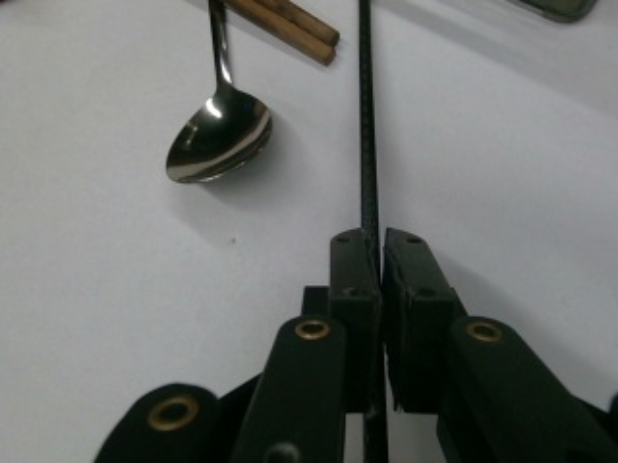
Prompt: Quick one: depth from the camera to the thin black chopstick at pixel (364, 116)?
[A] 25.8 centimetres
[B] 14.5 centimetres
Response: [B]

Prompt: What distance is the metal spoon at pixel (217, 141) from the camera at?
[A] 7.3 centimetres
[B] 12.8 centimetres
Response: [B]

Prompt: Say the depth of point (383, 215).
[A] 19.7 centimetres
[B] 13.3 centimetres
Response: [B]

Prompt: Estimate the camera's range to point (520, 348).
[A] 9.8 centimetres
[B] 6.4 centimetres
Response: [B]

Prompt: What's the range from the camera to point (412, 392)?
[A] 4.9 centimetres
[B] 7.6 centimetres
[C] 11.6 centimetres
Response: [B]

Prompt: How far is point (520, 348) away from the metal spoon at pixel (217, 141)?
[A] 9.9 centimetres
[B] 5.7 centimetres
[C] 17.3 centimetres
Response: [A]

